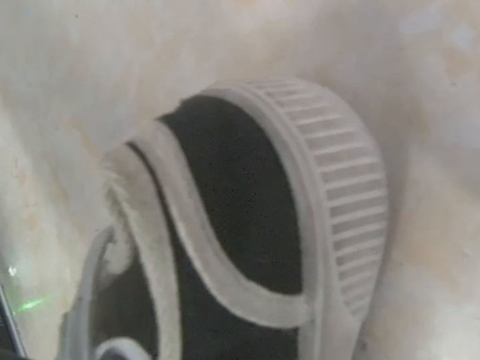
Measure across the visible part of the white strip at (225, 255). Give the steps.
Physical size ≈ 5.6 cm
Endpoints: (134, 141), (283, 328)
Apparent size = sqrt((283 - 134)^2 + (328 - 141)^2) = 239 px
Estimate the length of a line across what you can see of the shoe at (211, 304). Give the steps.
Physical size ≈ 7.9 cm
Endpoints: (82, 280), (358, 332)
Apparent size = sqrt((358 - 82)^2 + (332 - 280)^2) = 281 px
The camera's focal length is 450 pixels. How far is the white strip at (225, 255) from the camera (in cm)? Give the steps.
Depth = focal length * physical size / apparent size = 450 * 5.6 / 239 = 10.5 cm
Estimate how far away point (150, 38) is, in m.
0.231
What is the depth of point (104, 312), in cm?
12.2
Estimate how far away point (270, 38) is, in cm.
17.8
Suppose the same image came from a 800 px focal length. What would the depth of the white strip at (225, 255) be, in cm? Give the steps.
Depth = focal length * physical size / apparent size = 800 * 5.6 / 239 = 18.7 cm
